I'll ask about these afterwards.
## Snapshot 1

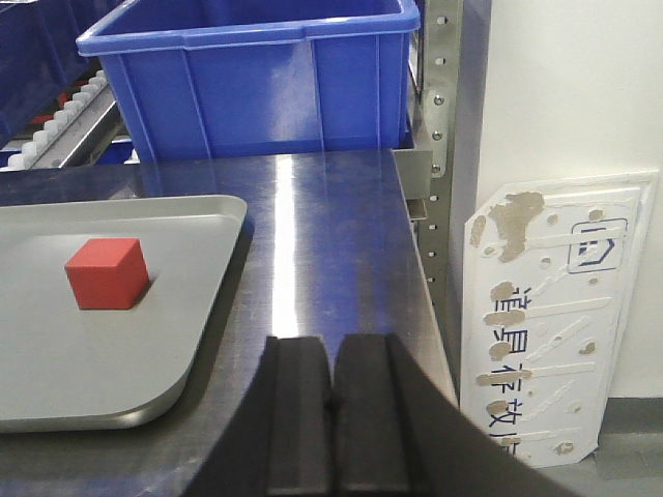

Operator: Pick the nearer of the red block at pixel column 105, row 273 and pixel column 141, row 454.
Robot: Pixel column 141, row 454.
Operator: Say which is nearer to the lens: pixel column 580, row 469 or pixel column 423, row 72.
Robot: Pixel column 423, row 72.
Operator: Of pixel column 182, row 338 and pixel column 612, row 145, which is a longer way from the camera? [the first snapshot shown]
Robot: Pixel column 612, row 145.
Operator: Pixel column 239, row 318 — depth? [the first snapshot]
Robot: 339 millimeters.
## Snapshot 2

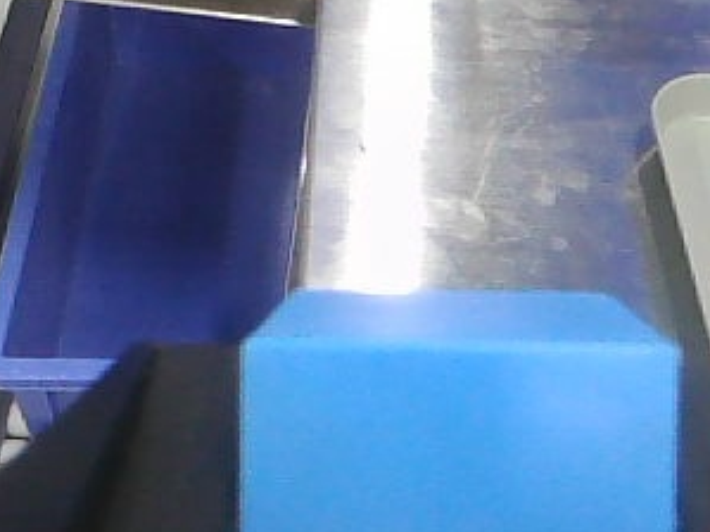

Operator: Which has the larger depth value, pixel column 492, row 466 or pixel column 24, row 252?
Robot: Pixel column 24, row 252.
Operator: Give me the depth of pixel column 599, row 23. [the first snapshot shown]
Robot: 726 millimeters.
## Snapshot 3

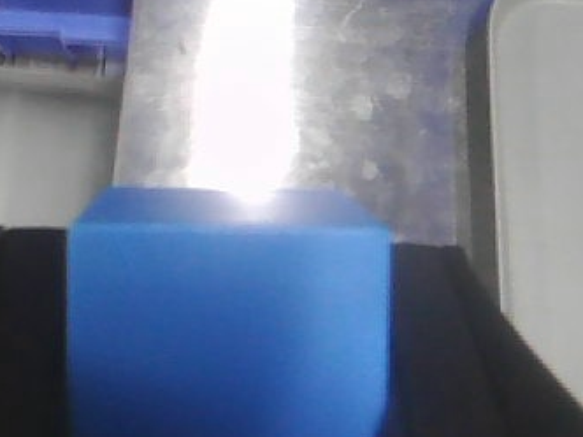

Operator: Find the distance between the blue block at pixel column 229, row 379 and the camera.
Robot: 94 millimeters.
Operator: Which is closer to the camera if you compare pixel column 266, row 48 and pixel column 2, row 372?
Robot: Pixel column 2, row 372.
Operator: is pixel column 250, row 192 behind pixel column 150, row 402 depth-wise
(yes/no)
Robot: Yes.
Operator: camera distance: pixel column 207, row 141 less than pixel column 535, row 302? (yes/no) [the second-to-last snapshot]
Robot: No.
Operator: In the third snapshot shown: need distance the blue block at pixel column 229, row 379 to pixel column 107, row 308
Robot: 15 millimeters.
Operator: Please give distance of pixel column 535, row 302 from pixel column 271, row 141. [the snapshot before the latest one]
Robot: 1134 millimeters.
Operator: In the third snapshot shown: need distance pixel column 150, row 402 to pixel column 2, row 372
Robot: 16 millimeters.
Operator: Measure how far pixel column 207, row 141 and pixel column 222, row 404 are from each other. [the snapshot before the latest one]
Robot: 1133 millimeters.
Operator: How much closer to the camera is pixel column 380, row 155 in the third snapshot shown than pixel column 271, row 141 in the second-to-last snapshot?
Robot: 907 millimeters.
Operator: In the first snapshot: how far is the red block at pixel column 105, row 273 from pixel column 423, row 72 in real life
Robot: 509 millimeters.
